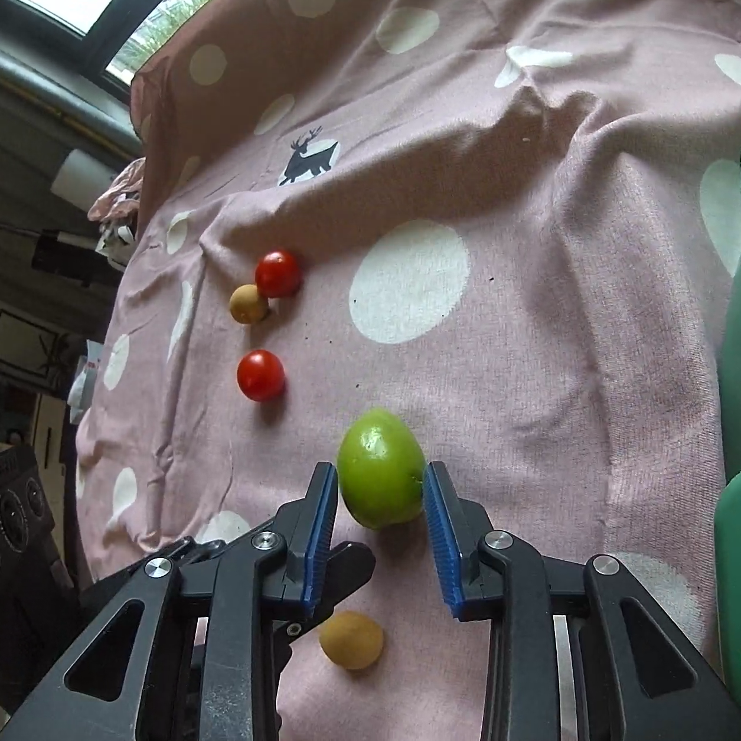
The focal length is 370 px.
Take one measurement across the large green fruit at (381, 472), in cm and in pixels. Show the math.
Actual span ≈ 4.2 cm
Edge pixels: (366, 413), (395, 523)
Span in pixels = √((395 − 366)² + (523 − 413)²) = 114 px
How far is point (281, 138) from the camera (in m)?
0.316
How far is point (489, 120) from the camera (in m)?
0.141
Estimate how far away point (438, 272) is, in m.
0.173
